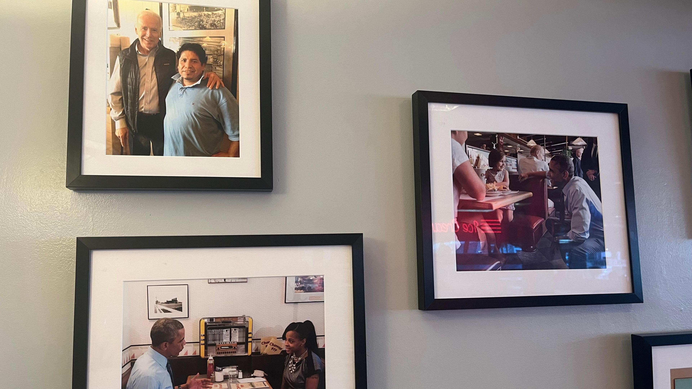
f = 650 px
* **the framed photograph at (522,203) distance to camera (inches):** 39.0
* **the black picture frame at (426,203) distance to camera (inches):** 37.6
* **point (260,172) distance to camera (inches):** 36.0
* **point (28,162) distance to camera (inches):** 34.5
